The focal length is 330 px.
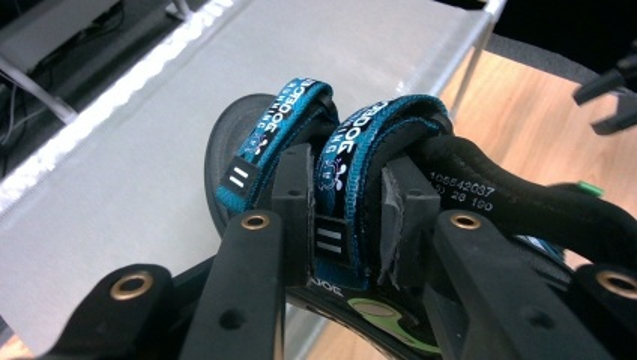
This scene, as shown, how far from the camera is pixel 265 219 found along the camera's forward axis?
80mm

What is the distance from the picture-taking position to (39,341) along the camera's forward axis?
0.697ft

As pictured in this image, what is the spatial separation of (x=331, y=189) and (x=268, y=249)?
3.8 cm

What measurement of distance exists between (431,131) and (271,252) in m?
0.088

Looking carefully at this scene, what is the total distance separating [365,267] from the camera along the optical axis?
0.103m

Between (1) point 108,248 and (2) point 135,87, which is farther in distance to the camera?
(2) point 135,87

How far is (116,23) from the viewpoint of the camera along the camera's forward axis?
1.725 meters

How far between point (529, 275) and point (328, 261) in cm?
5.9

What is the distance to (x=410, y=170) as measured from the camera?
9.8cm

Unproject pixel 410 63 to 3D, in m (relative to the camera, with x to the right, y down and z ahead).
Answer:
(0.080, -0.101, 0.282)

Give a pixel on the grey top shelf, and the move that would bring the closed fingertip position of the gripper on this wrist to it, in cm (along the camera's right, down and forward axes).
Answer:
(135, 150), offset (-16.0, -2.1, 16.9)

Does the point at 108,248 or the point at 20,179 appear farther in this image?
the point at 20,179

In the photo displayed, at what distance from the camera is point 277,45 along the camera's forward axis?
314 millimetres

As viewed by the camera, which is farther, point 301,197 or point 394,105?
point 394,105

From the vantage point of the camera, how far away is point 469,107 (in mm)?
479

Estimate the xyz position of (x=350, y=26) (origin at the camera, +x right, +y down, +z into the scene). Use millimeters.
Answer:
(31, -148, 312)

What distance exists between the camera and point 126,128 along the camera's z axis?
0.945ft

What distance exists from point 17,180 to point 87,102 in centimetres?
152.7
